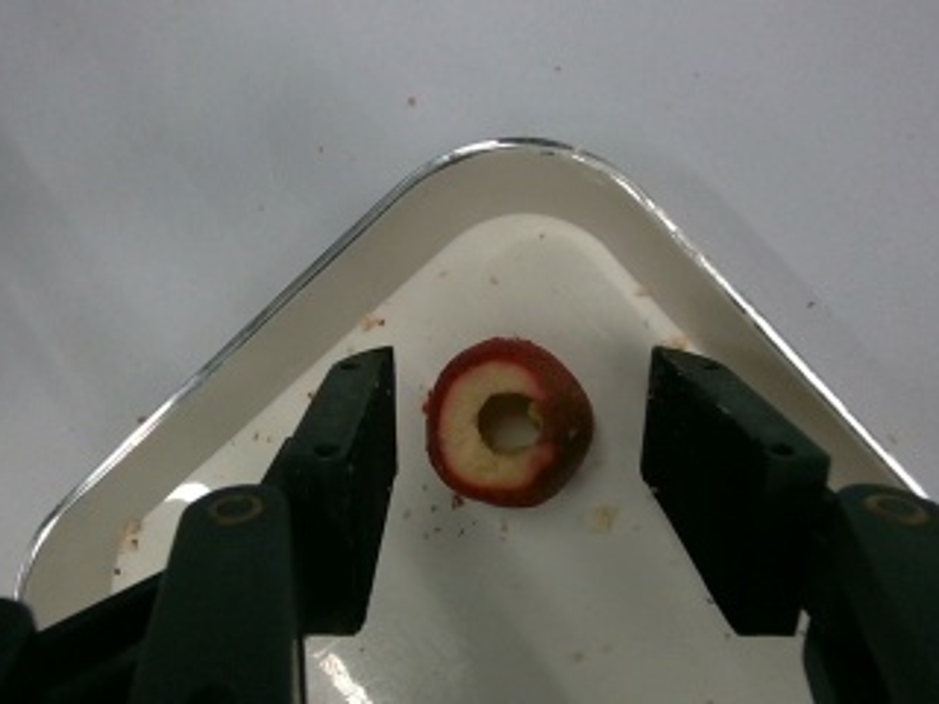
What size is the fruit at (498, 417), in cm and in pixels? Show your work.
True size ≈ 2.7 cm
Opposite edges: (446, 365), (562, 482)
Size in the image = √((562 - 446)² + (482 - 365)²) = 165 px
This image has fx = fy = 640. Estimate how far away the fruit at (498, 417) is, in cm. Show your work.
Depth = focal length · true size / size in the image = 640 · 2.7 / 165 = 10.5 cm
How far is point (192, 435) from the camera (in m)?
0.129
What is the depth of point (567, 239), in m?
0.122
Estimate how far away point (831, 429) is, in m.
0.100
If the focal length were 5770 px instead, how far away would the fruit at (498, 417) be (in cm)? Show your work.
Depth = focal length · true size / size in the image = 5770 · 2.7 / 165 = 94.4 cm
